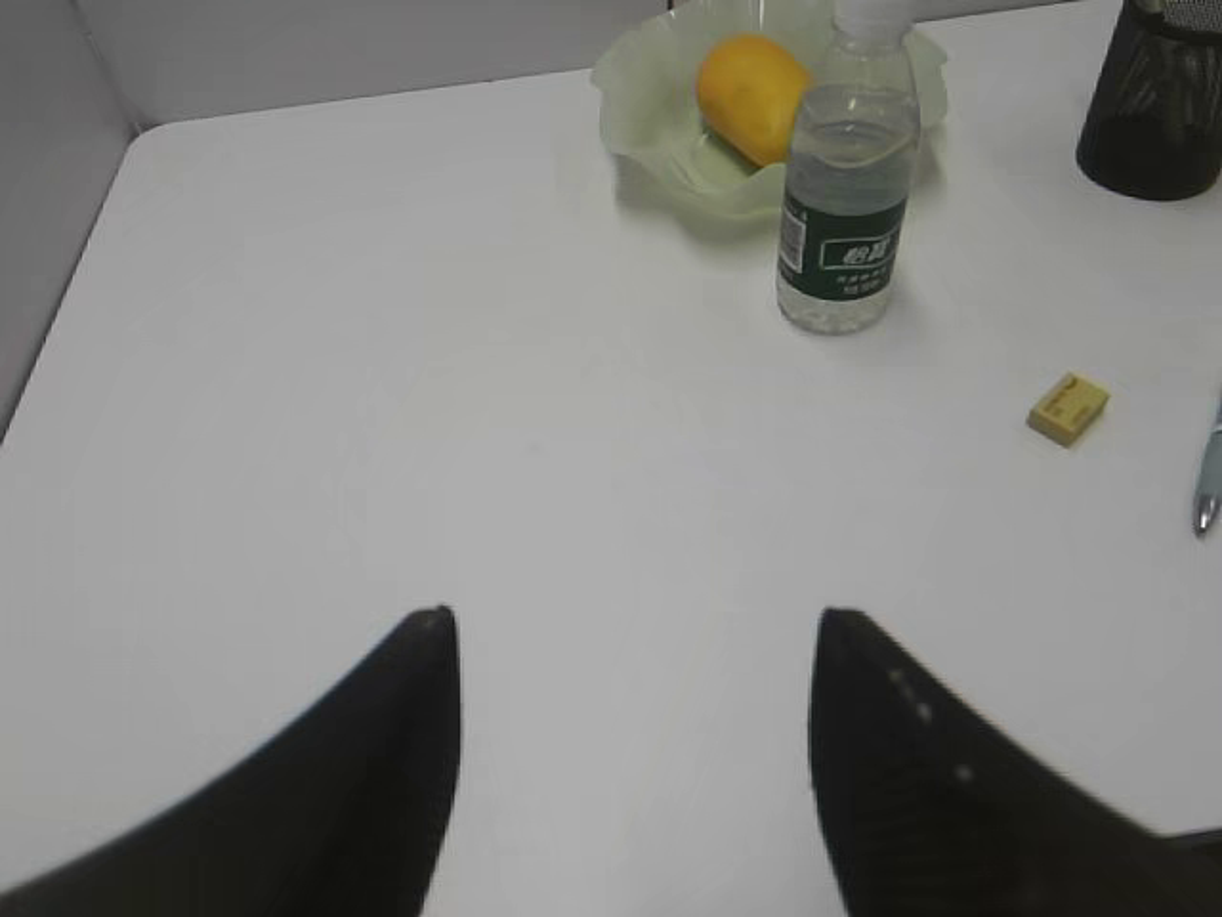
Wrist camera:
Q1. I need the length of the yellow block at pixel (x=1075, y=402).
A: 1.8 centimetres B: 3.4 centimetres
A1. B

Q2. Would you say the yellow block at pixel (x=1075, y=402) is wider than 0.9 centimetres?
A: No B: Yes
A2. B

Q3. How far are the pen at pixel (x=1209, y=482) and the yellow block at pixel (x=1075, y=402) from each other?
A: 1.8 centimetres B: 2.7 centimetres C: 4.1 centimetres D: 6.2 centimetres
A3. D

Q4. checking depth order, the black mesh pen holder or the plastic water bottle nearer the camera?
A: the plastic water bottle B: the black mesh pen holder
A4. A

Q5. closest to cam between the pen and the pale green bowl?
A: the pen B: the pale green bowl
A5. A

